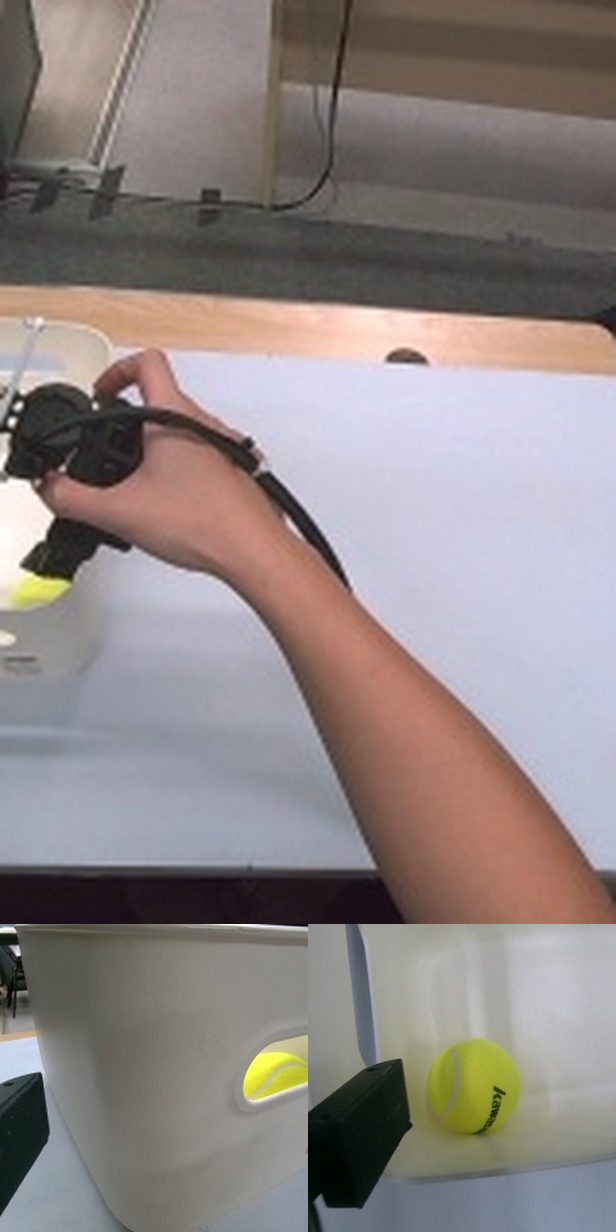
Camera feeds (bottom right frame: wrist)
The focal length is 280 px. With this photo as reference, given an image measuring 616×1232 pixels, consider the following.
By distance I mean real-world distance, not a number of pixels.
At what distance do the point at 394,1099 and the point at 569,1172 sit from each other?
0.19 m

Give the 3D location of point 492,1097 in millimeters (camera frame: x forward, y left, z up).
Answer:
(179, -20, -13)

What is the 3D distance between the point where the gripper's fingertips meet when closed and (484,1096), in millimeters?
69

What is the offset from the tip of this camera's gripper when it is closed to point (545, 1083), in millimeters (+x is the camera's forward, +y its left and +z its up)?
(124, -45, 1)

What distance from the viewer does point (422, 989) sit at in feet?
0.82

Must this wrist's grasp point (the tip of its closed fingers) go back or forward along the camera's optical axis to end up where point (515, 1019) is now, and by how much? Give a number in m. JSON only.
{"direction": "forward", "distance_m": 0.133}

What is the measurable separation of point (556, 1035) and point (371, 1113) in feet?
0.65

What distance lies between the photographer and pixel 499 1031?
243mm

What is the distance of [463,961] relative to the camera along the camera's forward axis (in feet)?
0.82

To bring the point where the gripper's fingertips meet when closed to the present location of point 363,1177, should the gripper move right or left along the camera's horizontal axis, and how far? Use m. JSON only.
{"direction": "left", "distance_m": 0.051}

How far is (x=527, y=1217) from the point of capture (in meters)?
0.23

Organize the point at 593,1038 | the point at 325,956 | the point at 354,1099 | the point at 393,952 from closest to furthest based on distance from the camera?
the point at 354,1099
the point at 325,956
the point at 393,952
the point at 593,1038

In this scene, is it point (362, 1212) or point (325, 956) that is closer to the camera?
point (325, 956)

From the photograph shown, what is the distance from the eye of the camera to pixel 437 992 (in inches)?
9.91

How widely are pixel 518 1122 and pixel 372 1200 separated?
0.14 meters

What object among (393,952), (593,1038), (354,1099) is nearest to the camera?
(354,1099)

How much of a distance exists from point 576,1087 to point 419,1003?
154mm

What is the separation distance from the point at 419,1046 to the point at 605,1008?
16.7 cm

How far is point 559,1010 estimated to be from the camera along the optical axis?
0.24 meters

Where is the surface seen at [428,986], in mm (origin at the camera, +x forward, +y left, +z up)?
(252, 29, 81)

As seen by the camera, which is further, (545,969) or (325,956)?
(545,969)

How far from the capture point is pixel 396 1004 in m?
0.21

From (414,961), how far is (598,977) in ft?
0.54

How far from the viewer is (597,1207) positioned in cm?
22.2

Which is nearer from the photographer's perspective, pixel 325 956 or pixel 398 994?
pixel 325 956

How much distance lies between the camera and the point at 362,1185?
0.07m

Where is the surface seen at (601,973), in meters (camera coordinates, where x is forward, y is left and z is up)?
(0.238, -0.127, 0.096)
